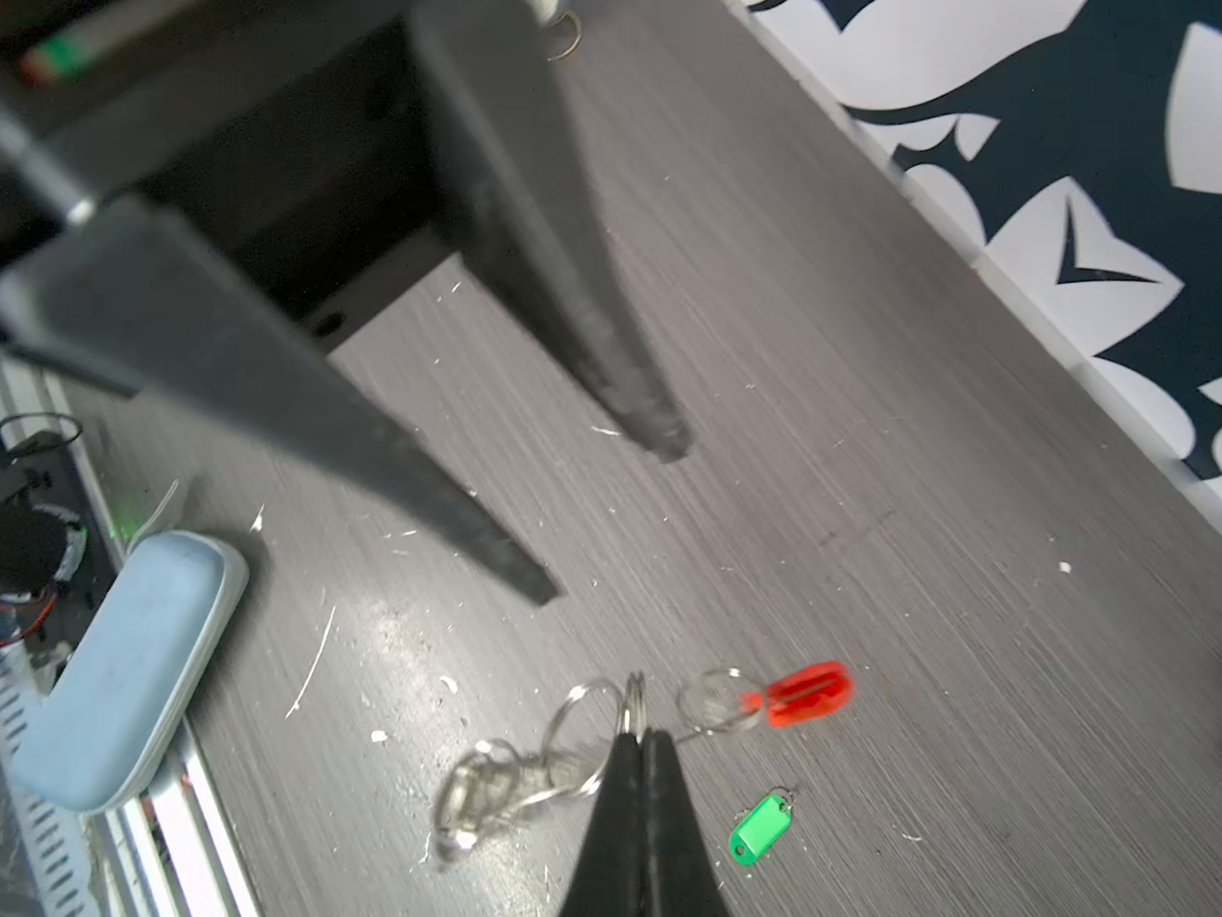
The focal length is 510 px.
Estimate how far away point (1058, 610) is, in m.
0.373
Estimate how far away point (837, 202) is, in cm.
46.0
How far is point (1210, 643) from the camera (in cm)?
36.3
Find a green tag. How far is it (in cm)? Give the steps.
Location: (757, 832)
Opposite edges: (732, 857), (788, 801)
Apparent span = √((788 − 732)² + (857 − 801)²) = 79 px
Real span ≈ 5.1 cm
Depth = focal length × real span / apparent span = 510 × 5.1 / 79 = 32.9 cm
